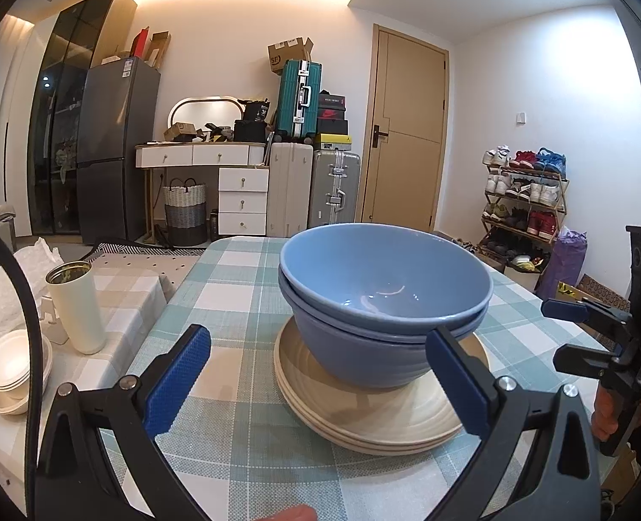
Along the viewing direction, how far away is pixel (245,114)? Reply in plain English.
Maybe 204 centimeters.

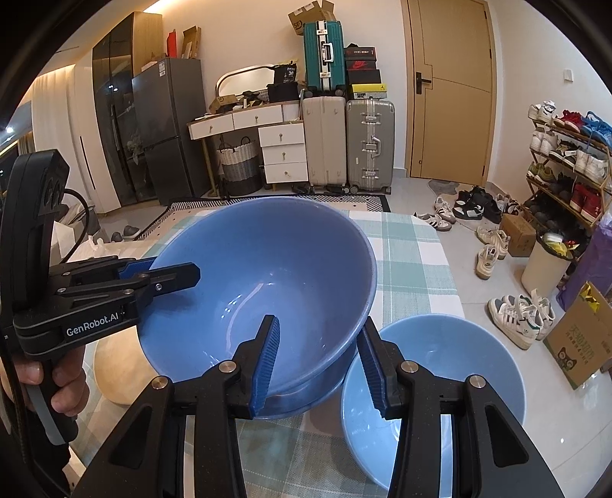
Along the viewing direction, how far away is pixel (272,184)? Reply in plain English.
Maybe 217 centimeters.

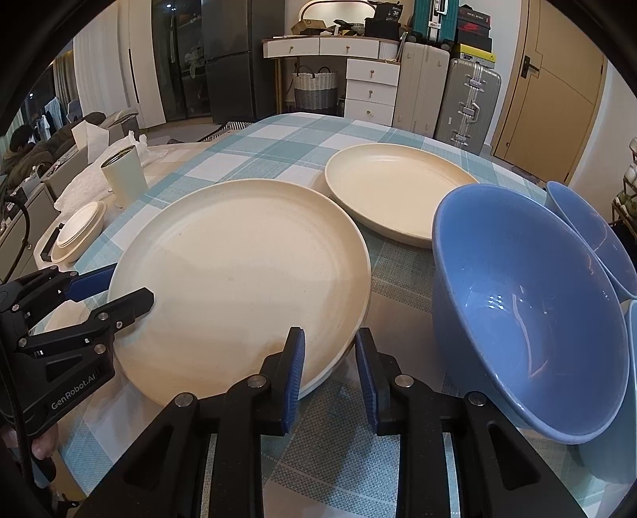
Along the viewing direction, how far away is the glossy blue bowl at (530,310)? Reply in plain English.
Maybe 16 centimeters.

